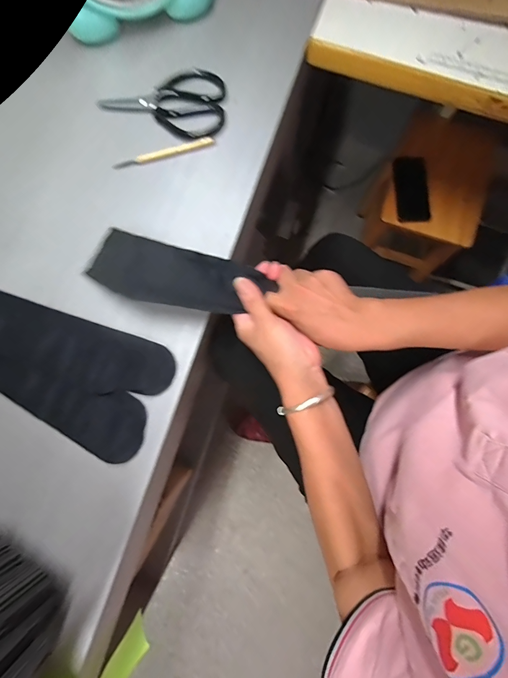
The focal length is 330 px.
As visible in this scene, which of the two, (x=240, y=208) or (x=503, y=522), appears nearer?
(x=503, y=522)

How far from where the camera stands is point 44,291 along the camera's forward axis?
43.3cm

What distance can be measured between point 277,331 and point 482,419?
0.193 meters

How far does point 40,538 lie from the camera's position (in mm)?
371

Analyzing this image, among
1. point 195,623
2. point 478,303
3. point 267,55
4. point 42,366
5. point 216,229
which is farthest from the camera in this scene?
point 195,623

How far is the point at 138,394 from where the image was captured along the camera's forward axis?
0.407 meters

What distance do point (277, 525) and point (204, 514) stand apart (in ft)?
0.778

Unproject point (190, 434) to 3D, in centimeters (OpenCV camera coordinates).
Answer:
(-17.3, 26.0, 88.6)

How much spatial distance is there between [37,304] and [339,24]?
0.614 m

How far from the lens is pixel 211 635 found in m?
0.986

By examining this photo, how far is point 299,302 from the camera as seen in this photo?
0.354 m

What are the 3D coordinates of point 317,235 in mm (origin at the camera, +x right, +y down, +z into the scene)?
(245, -396, 1251)

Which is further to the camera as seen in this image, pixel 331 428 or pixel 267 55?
pixel 267 55

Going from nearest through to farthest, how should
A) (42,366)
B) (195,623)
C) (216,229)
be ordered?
(42,366) < (216,229) < (195,623)

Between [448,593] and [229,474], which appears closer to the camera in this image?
[448,593]

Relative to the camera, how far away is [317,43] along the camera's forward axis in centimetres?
49.0

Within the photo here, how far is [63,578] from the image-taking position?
37.1 cm

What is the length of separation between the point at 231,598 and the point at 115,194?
1.141 metres

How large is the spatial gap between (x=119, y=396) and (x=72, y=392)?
2.19 inches

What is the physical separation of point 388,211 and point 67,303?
2.313 ft

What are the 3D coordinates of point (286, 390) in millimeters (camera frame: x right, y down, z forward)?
(34, 55, 346)

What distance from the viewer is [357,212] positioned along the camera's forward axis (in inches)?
47.96

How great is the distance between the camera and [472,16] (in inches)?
18.93
